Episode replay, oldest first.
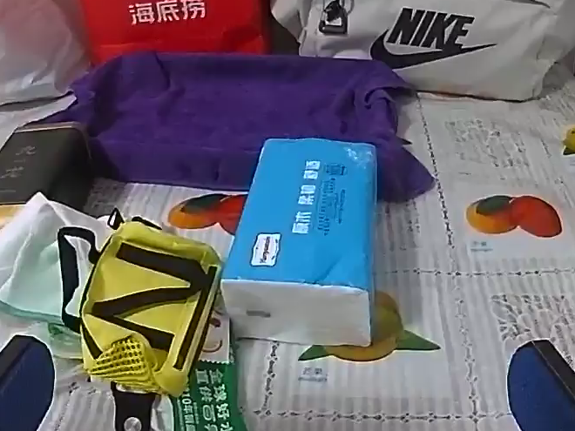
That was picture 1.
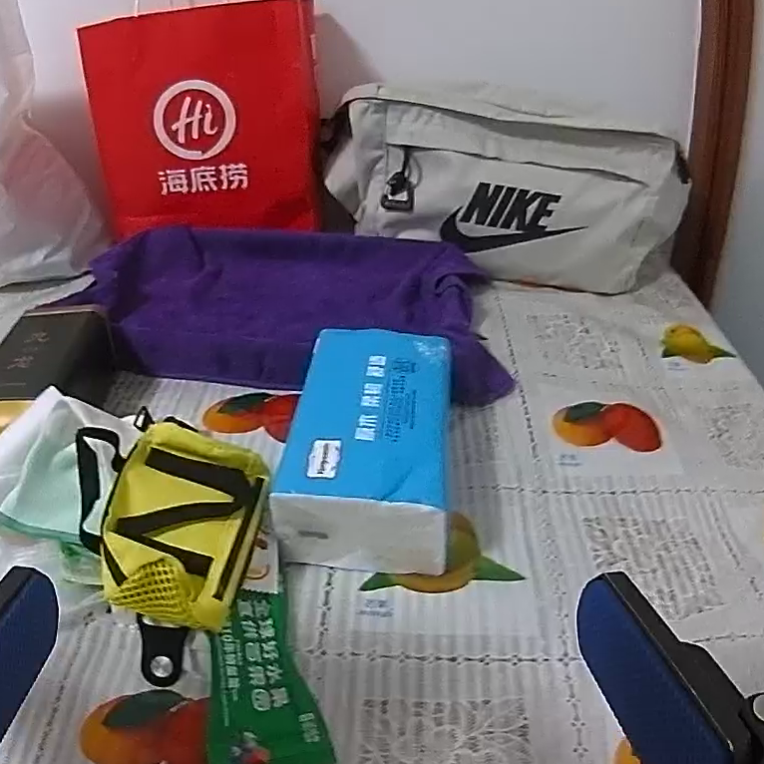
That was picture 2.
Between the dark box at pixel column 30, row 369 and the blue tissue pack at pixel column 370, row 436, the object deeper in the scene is the dark box.
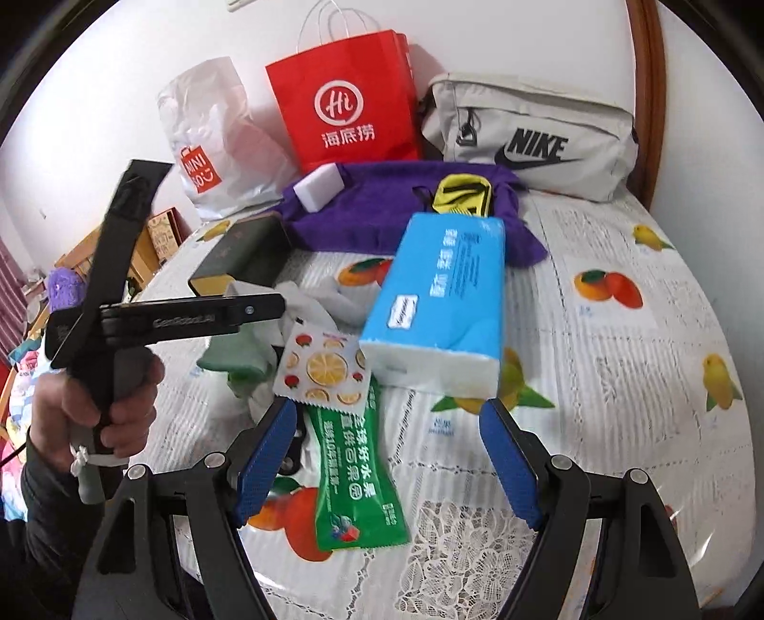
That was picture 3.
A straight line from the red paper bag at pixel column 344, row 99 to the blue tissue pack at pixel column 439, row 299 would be 420 mm long.
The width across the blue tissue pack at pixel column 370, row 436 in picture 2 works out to 88 mm.
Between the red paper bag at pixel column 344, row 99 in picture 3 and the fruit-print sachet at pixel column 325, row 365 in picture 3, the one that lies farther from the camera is the red paper bag.
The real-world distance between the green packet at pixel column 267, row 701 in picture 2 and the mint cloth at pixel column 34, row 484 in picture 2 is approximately 172 mm.
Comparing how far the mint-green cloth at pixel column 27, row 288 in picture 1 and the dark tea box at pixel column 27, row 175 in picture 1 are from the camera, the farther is the dark tea box.
